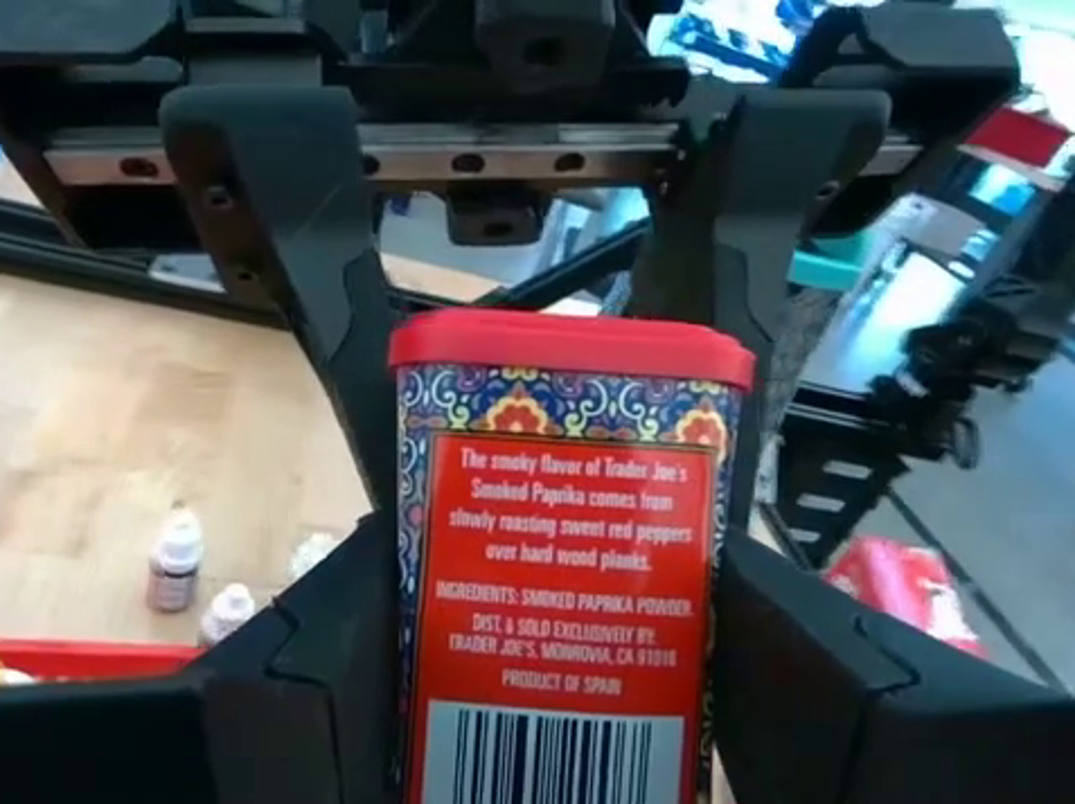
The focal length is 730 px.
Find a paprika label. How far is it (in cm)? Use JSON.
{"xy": [566, 561], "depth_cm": 8.5}
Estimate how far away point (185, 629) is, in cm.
30.9
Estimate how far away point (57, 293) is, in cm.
47.1
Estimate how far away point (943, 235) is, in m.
4.095
